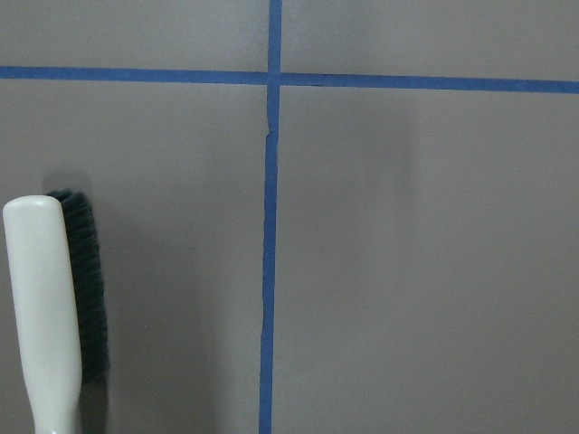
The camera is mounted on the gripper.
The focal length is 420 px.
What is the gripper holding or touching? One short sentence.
No gripper fingers are in view, and nothing is visibly being held.
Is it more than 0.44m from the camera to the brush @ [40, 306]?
no
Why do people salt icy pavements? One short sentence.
Salt lowers water's freezing point, which helps melt the ice.
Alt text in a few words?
White-handled brush beside crossing blue lines
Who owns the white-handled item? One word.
Unknown
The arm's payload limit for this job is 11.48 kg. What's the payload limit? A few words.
11.48 kg
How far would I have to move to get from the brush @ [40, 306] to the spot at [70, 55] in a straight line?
Best guess: 0.193m.
